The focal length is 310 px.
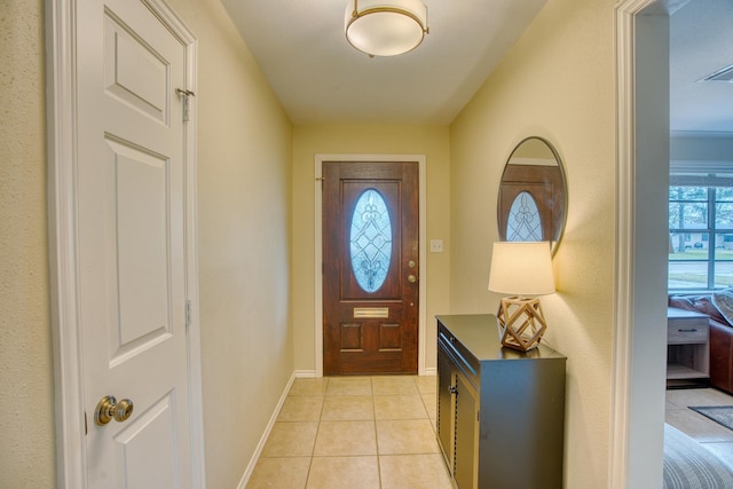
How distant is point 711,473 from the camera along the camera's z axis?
1.45 meters

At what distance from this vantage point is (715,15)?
1537mm

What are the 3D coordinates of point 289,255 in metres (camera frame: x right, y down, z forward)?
(-0.72, 0.11, 2.93)

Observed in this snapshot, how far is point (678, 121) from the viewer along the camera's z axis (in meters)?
3.04

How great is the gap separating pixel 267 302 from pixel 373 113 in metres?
1.85

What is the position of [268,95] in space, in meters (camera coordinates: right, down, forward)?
(-0.70, -1.07, 2.26)

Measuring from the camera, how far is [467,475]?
1456mm

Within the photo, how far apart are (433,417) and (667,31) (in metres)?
2.47

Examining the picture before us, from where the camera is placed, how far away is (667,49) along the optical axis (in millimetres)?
1061

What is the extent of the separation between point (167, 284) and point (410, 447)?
5.92 ft

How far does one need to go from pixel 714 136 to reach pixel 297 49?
440 centimetres

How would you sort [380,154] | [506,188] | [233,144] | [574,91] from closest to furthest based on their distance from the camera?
[574,91]
[233,144]
[506,188]
[380,154]

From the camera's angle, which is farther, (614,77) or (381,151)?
(381,151)

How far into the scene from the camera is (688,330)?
2783 mm

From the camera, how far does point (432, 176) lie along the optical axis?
10.2 ft

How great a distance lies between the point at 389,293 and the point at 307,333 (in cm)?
90

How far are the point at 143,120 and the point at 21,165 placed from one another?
40cm

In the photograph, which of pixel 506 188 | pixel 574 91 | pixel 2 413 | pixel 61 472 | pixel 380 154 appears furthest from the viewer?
pixel 380 154

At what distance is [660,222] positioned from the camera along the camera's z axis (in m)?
1.06

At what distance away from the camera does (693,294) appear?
3.29 metres

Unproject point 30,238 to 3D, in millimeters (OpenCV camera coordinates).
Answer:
(-675, -11, 631)

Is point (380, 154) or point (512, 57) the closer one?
point (512, 57)

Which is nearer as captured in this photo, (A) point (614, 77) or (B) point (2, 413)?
(B) point (2, 413)
